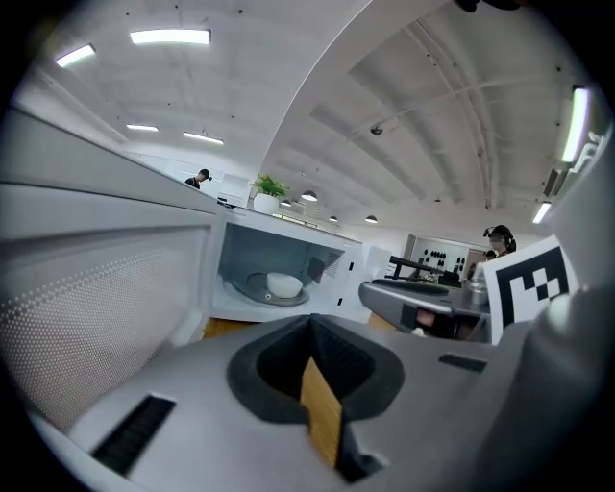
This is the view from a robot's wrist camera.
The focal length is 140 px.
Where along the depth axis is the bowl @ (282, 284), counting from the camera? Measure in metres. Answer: 0.354 m
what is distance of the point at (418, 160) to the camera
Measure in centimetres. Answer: 297.5 cm
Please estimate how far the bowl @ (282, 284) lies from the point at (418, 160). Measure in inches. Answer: 181.9 in
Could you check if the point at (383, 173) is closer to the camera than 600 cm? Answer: Yes
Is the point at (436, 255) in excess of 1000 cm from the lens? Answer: No
